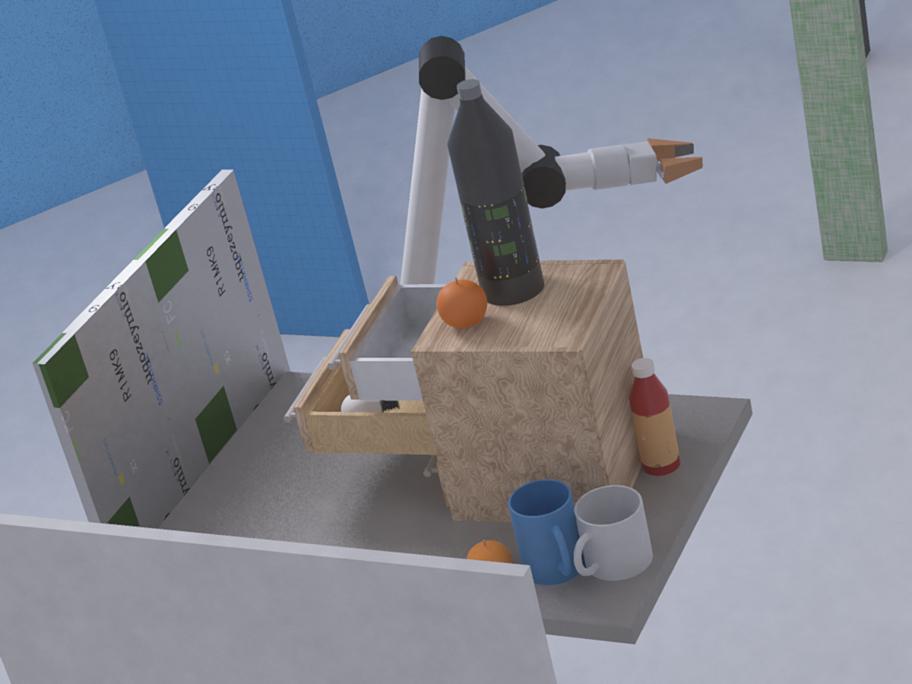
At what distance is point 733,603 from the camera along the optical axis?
12.756 feet

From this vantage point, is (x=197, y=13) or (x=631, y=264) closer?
(x=197, y=13)

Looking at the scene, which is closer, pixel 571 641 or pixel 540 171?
pixel 540 171

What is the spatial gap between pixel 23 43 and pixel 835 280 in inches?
89.31

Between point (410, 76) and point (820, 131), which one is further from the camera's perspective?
point (410, 76)

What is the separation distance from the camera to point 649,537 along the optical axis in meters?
2.863

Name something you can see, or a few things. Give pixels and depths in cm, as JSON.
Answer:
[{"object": "mug", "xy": [546, 530], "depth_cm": 282.0}]

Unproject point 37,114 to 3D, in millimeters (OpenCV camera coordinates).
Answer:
(-1112, -605, 5796)

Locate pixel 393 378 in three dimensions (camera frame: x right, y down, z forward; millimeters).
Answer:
(-85, 50, 2953)

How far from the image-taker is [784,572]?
3.933 m

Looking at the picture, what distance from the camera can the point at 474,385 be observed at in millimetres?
2894

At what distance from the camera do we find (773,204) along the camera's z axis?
201.32 inches

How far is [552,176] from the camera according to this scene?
3.031 metres

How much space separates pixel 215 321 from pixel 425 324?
1.167 feet

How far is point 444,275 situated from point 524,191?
2.244 m

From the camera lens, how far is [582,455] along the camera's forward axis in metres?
2.901

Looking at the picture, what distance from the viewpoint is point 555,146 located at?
18.422ft

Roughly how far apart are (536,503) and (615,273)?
33.3 centimetres
